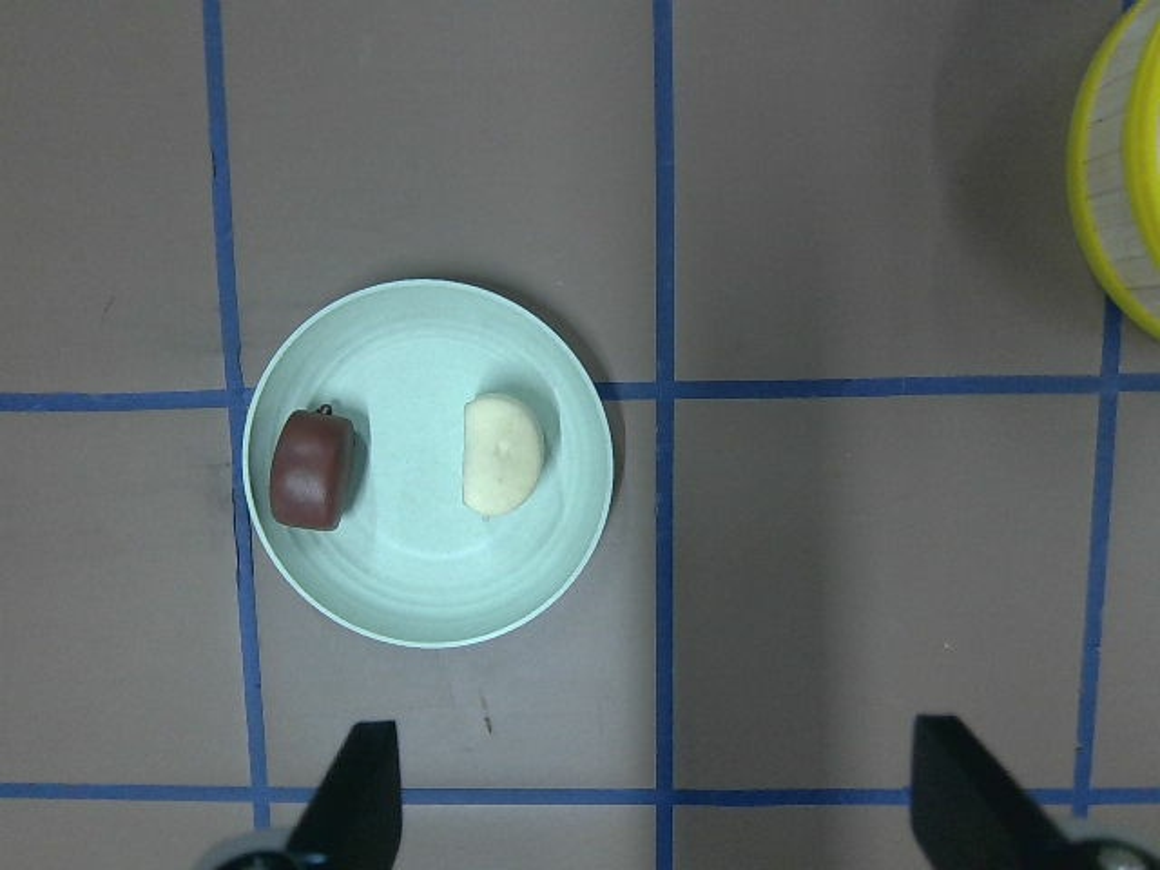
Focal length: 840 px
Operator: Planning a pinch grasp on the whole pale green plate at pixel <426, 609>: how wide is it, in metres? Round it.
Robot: 0.20 m
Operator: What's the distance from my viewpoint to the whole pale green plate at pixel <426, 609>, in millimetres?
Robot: 477 mm
